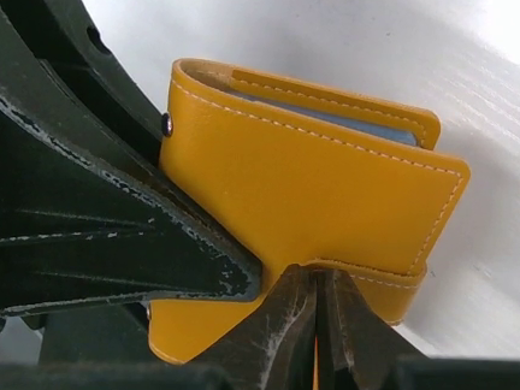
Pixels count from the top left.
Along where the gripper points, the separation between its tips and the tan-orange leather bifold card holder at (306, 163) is 0.013 meters.
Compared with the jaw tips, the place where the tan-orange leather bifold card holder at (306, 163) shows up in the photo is higher.
